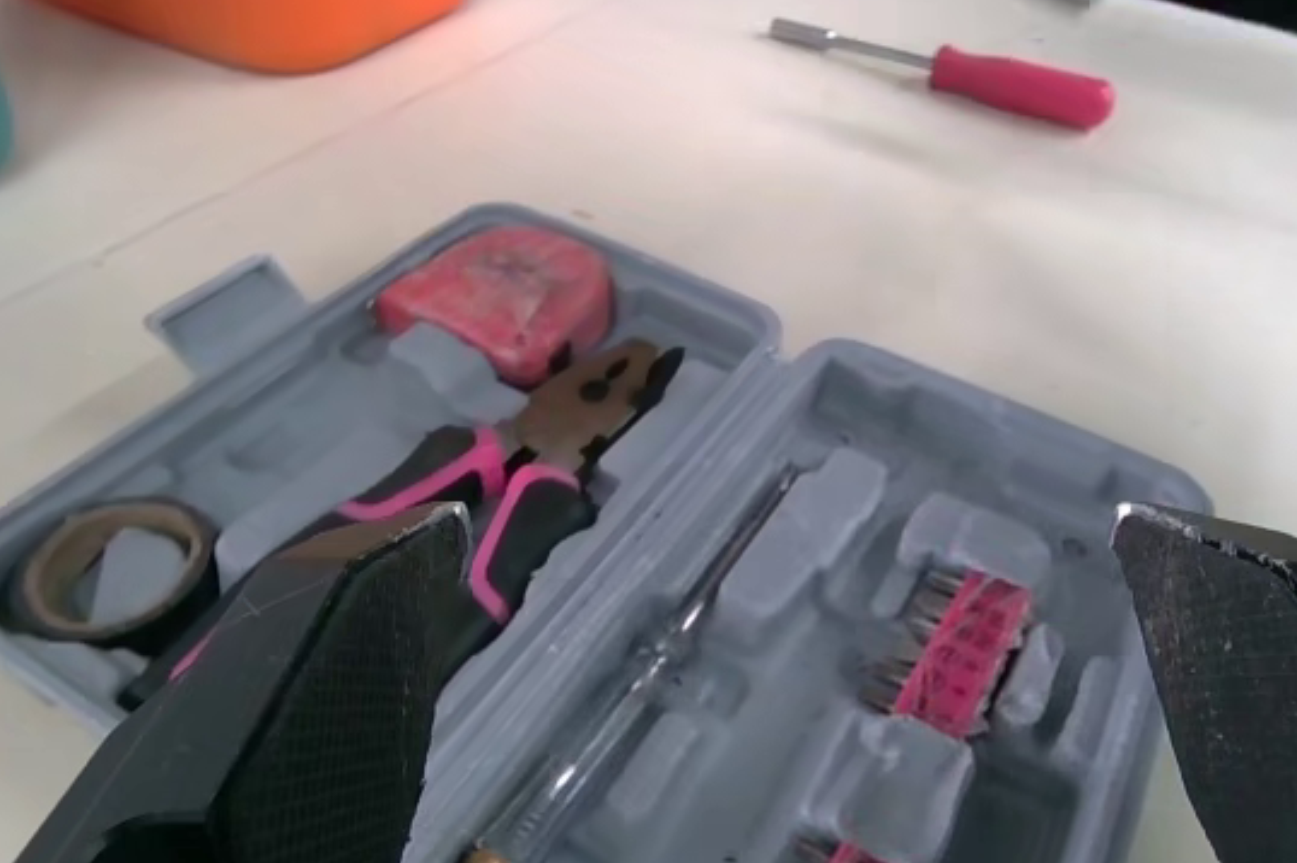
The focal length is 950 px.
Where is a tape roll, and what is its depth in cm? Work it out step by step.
Pixel: (42, 589)
Edge pixels: (10, 577), (218, 577)
Apparent size = 218 - 10 = 208 px
Real size ~ 4.5 cm
Depth = focal length * real size / apparent size = 950 * 4.5 / 208 = 20.6 cm
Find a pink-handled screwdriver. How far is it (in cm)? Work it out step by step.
Pixel: (1018, 87)
Edge pixels: (769, 29), (1110, 109)
Apparent size = sqrt((1110 - 769)**2 + (109 - 29)**2) = 350 px
Real size ~ 17.6 cm
Depth = focal length * real size / apparent size = 950 * 17.6 / 350 = 47.8 cm
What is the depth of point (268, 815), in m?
0.060
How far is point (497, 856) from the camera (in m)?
0.179
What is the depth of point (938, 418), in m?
0.276
